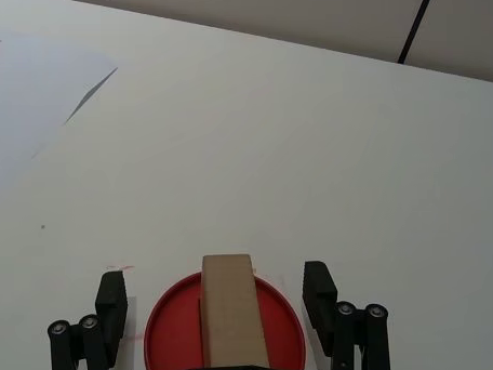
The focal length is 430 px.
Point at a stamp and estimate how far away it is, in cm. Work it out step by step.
Position in the image: (232, 313)
Endpoints: (201, 313), (258, 309)
Apparent size = √((258 - 201)² + (313 - 309)²) = 57 px
Physical size ≈ 2.1 cm
Depth = focal length · physical size / apparent size = 430 · 2.1 / 57 = 15.8 cm
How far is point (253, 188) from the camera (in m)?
0.24
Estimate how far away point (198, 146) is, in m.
0.26
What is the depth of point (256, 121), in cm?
27.7
